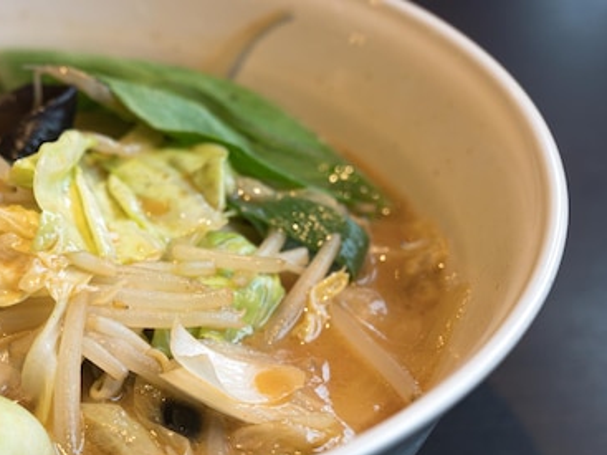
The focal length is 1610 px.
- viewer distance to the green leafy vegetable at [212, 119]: 382 millimetres
